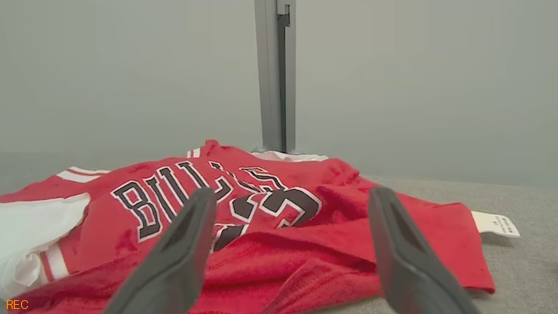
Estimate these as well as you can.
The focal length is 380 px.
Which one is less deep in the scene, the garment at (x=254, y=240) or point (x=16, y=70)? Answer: garment at (x=254, y=240)
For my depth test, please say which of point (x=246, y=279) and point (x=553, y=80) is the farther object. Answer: point (x=553, y=80)
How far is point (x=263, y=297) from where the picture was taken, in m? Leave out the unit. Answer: 0.216
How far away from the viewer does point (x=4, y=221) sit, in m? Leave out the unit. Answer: 0.286
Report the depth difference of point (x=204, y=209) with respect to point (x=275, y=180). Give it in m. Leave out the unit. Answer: -0.237
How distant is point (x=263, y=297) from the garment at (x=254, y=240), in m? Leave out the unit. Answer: 0.041
